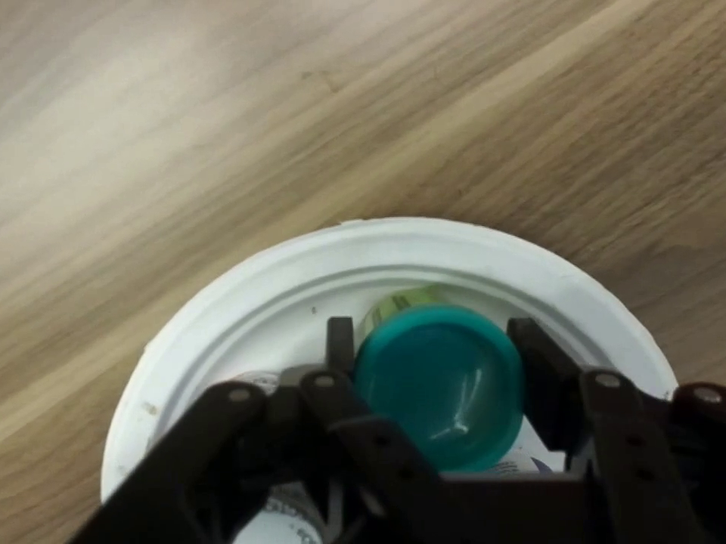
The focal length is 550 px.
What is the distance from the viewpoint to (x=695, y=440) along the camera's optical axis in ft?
0.384

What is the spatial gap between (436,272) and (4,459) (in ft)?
0.591

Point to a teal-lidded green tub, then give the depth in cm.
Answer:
[440, 392], 16.0 cm

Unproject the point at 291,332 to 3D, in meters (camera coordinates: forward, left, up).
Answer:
(0.198, 0.026, -0.022)

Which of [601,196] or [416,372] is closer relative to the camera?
[416,372]

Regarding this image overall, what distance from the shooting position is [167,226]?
0.195 m

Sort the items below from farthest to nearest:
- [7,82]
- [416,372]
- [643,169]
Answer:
[643,169], [7,82], [416,372]

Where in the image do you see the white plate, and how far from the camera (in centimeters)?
(411, 246), 18.3 centimeters

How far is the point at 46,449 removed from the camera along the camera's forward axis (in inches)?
8.19

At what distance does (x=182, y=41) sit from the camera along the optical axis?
0.598ft

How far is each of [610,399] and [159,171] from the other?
15.5 cm

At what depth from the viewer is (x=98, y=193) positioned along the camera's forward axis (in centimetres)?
19.0

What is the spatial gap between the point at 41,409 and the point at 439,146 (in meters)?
0.178

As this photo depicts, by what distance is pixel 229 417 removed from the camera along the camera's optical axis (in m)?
0.108

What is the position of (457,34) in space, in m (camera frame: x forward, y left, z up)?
(0.190, -0.032, 0.080)

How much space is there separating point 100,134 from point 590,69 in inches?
6.69

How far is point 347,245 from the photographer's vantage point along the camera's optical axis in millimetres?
181

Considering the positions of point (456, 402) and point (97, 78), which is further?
point (97, 78)

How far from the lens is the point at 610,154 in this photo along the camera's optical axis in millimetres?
204
